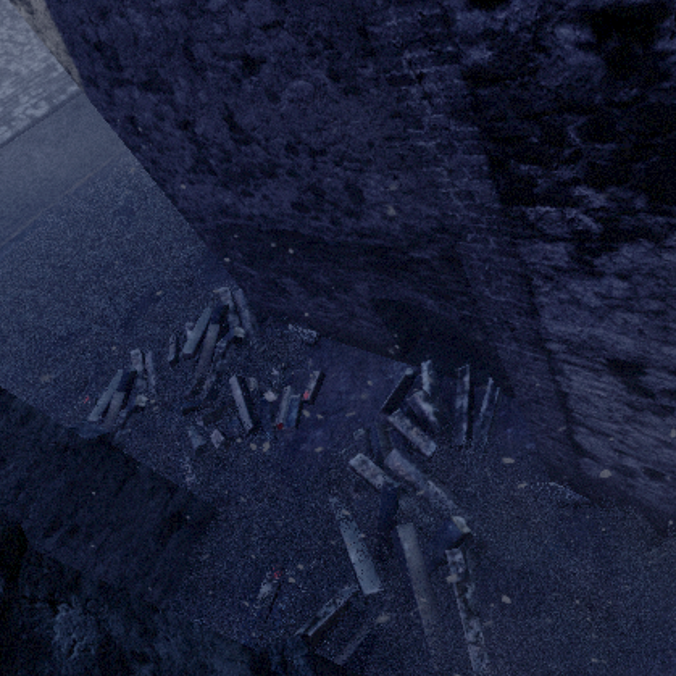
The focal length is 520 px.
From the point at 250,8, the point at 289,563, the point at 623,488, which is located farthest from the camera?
the point at 289,563

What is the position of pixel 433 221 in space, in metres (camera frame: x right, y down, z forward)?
(0.83, -1.00, 4.33)

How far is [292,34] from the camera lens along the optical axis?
363 centimetres

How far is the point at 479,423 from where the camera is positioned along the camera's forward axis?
5880 millimetres

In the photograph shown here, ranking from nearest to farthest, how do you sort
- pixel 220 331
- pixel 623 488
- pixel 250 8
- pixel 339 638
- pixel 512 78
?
1. pixel 512 78
2. pixel 250 8
3. pixel 623 488
4. pixel 339 638
5. pixel 220 331

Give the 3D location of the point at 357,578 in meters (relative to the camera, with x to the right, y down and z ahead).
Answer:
(0.21, 2.30, 5.06)

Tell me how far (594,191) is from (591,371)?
144cm

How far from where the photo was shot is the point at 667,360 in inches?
105

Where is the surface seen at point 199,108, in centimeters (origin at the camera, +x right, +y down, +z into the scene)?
(-139, -233, 526)

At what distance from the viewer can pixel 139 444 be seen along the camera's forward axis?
832 centimetres

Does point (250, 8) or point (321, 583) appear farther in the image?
point (321, 583)

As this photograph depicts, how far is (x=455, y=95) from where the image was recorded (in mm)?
2268

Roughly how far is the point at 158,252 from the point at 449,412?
9459 millimetres

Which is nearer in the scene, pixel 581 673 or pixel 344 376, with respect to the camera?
pixel 581 673

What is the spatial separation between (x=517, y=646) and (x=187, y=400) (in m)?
5.79

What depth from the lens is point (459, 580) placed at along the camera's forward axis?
452 centimetres

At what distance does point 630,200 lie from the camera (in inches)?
82.0

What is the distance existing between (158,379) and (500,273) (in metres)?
7.39

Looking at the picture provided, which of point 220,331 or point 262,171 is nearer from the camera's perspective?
point 262,171

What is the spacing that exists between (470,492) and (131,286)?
33.8 feet

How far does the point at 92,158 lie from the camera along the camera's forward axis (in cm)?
2453

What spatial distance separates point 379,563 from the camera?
17.1 feet

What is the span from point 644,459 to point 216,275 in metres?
9.78
